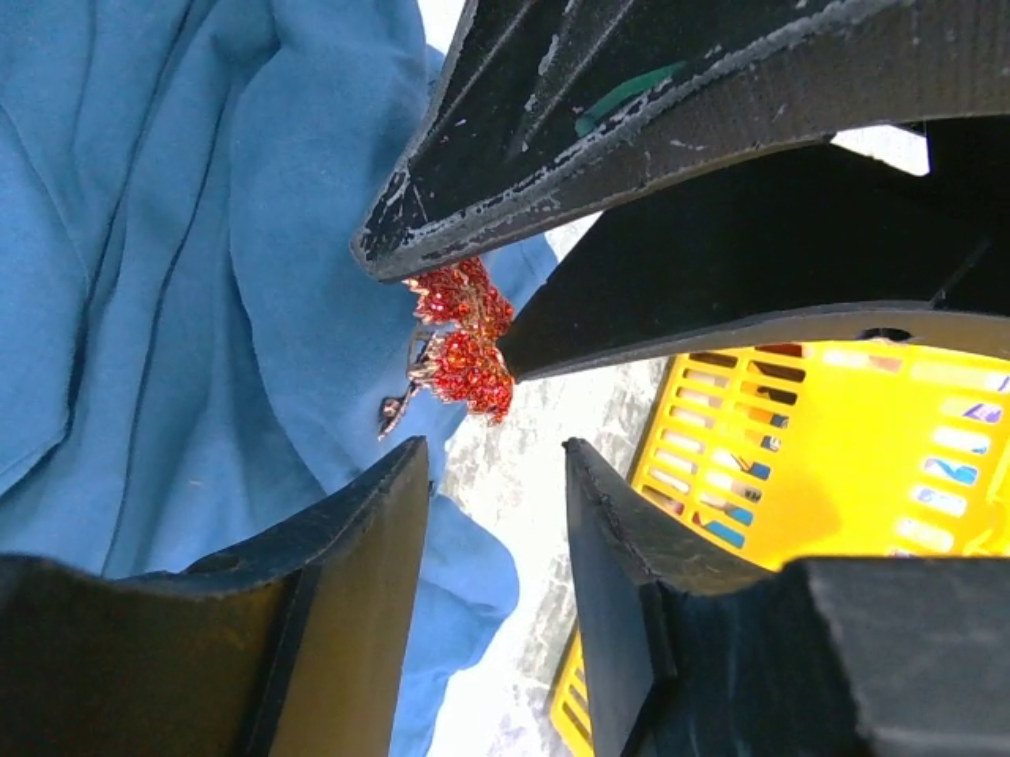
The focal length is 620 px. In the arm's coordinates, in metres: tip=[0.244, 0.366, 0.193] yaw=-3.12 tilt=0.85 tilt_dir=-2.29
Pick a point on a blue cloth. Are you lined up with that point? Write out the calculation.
Blue cloth: at (201, 350)
Where the gripper would land if lowered straight down: (280, 330)
Error right in the image ≈ -0.033 m
Error up in the image ≈ -0.005 m
Image right, in the arm's axes = (cos(yaw), sin(yaw)) = (cos(-3.12), sin(-3.12)) = (-1.000, -0.022)
Image up, in the arm's axes = (-sin(yaw), cos(yaw)) = (0.022, -1.000)
Move = error right × image right + error up × image up = -0.033 × (-1.000, -0.022) + (-0.005) × (0.022, -1.000) = (0.033, 0.006) m
Target = tip + move = (0.244, 0.366) + (0.033, 0.006) = (0.277, 0.372) m
Distance to move = √(0.033² + 0.006²) = 0.034 m
Lined up (within 0.02 m)? 0.034 ≥ 0.02, so no
